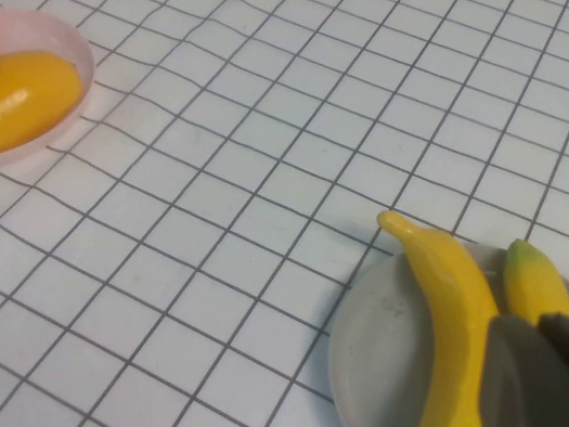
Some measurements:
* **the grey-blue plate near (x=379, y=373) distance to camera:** 0.411 meters
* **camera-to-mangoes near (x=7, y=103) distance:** 0.474 meters
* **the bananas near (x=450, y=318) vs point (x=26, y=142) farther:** point (x=26, y=142)
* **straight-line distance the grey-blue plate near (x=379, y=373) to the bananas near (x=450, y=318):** 0.058 meters
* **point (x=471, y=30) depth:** 0.640 meters
